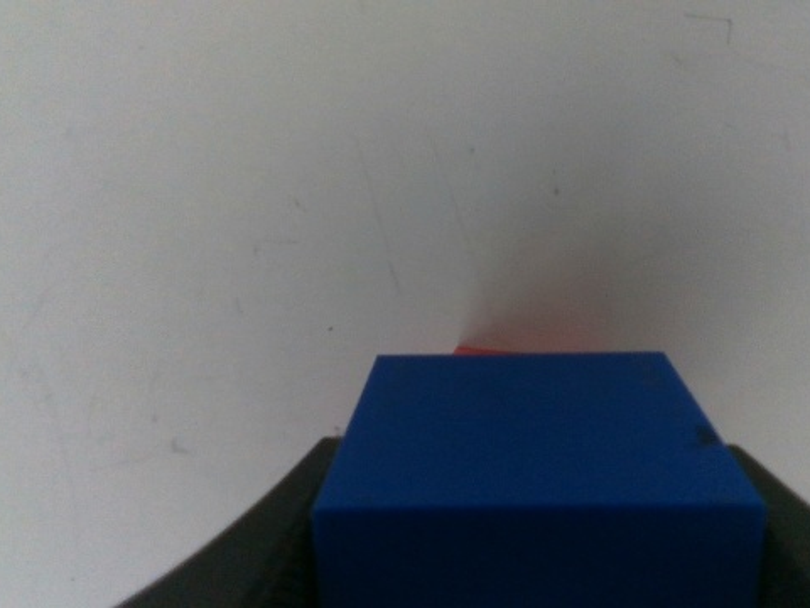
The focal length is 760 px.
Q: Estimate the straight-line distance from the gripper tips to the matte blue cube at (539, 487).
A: approx. 9mm
